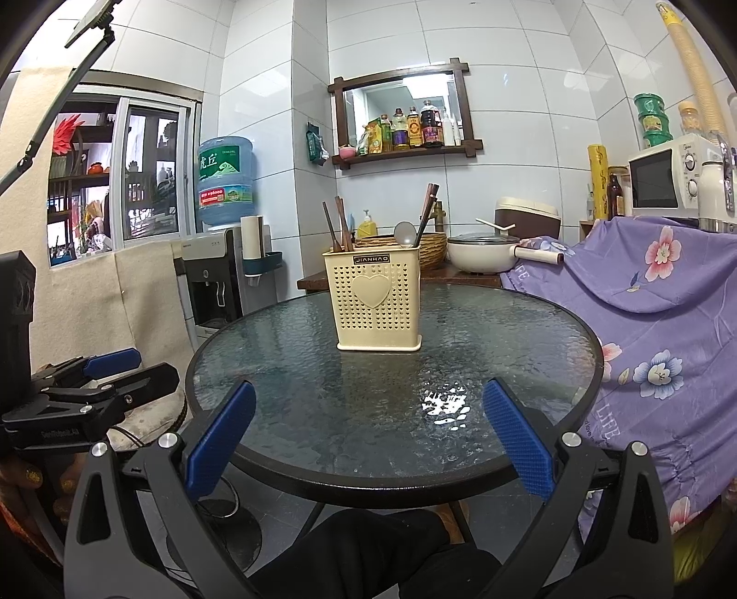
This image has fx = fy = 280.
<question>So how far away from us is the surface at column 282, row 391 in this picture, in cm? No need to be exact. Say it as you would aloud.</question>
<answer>thirty-four centimetres</answer>
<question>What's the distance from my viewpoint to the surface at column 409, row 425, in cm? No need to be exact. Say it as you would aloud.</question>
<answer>twenty-six centimetres</answer>
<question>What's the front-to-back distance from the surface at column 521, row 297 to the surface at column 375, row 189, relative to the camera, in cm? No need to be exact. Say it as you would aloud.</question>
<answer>seventy-seven centimetres</answer>
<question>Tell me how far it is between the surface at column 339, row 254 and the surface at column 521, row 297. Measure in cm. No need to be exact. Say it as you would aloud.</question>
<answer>fifty centimetres</answer>
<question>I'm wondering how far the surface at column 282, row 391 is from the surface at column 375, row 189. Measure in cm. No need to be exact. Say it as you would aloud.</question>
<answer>one hundred twenty-nine centimetres</answer>
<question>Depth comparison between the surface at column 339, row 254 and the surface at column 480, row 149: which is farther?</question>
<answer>the surface at column 480, row 149</answer>
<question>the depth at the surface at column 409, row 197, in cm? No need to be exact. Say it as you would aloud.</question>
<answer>one hundred thirty-seven centimetres</answer>
